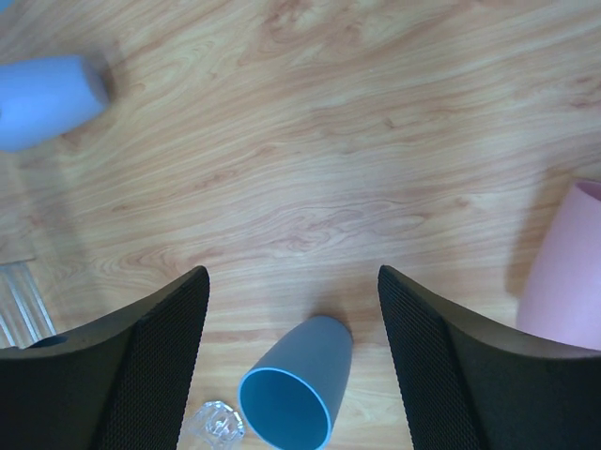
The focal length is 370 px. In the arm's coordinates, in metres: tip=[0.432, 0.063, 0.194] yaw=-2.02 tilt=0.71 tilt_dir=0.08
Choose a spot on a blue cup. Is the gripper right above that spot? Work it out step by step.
Blue cup: at (291, 394)
Spot straight below the gripper: (380, 196)
Gap right in the image ~ -0.060 m
Gap up in the image ~ -0.175 m
Image right, in the arm's axes = (cos(yaw), sin(yaw)) = (cos(-2.02), sin(-2.02)) = (-0.434, -0.901)
Image up, in the arm's axes = (-sin(yaw), cos(yaw)) = (0.901, -0.434)
Move = gap right * image right + gap up * image up = -0.060 * (-0.434, -0.901) + (-0.175) * (0.901, -0.434) = (-0.132, 0.130) m
New position = tip + move = (0.432, 0.063) + (-0.132, 0.130) = (0.300, 0.193) m
Distance to move = sqrt((-0.132)**2 + 0.130**2) = 0.185 m
Lined up (within 0.02 m)? 0.185 >= 0.02, so no
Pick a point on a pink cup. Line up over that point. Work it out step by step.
Pink cup: at (560, 305)
Spot straight below the gripper: (380, 196)
Gap right in the image ~ 0.124 m
Gap up in the image ~ -0.049 m
Image right, in the arm's axes = (cos(yaw), sin(yaw)) = (cos(-2.02), sin(-2.02)) = (-0.434, -0.901)
Image up, in the arm's axes = (-sin(yaw), cos(yaw)) = (0.901, -0.434)
Move = gap right * image right + gap up * image up = 0.124 * (-0.434, -0.901) + (-0.049) * (0.901, -0.434) = (-0.098, -0.090) m
New position = tip + move = (0.432, 0.063) + (-0.098, -0.090) = (0.334, -0.027) m
Distance to move = sqrt((-0.098)**2 + (-0.090)**2) = 0.133 m
Already lined up (within 0.02 m)? 0.133 >= 0.02, so no
